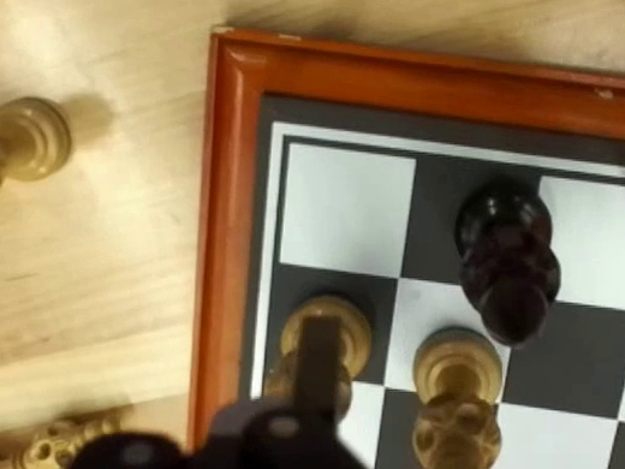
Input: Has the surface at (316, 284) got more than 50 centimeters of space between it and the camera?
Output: No.
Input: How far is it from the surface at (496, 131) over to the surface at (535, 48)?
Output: 3.3 centimeters.
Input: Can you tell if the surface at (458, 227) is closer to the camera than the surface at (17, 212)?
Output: Yes.
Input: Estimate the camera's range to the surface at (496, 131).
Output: 26.9 centimeters.
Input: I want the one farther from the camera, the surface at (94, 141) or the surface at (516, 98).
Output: The surface at (94, 141).
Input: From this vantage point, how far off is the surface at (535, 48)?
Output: 28.0 centimeters.
